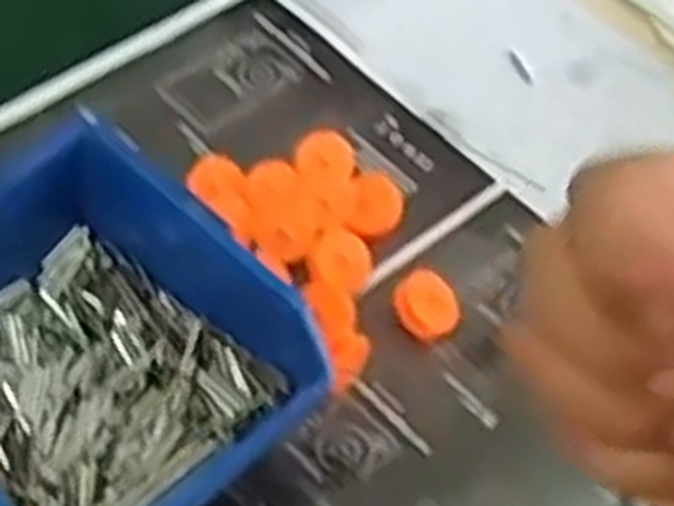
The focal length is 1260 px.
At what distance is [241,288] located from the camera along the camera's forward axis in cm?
40.0

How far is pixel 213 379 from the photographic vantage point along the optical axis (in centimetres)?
40.7

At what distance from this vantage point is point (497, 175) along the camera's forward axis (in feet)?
1.635

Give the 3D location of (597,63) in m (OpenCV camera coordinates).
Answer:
(0.112, -0.082, 0.544)

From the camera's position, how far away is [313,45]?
1.753ft

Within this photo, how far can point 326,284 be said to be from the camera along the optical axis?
0.443 metres

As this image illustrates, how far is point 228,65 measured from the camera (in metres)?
0.521

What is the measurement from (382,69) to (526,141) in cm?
7.0

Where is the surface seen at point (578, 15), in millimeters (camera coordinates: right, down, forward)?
(108, -106, 560)

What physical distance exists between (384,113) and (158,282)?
5.46 inches

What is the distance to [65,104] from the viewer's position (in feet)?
1.648

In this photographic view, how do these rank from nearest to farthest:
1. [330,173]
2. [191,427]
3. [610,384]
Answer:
1. [610,384]
2. [191,427]
3. [330,173]

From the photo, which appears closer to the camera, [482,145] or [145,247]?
[145,247]

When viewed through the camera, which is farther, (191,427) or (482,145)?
(482,145)

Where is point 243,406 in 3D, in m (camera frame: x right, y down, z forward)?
(-0.030, 0.049, 0.401)

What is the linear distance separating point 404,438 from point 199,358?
7.4cm

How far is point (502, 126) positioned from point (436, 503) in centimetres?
17.0

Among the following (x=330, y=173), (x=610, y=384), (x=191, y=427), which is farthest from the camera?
(x=330, y=173)

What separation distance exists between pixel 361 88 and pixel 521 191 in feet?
0.268

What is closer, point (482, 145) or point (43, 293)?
point (43, 293)

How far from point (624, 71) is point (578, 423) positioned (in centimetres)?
29.5

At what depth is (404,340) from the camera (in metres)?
0.448

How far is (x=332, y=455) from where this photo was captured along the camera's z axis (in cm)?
41.9
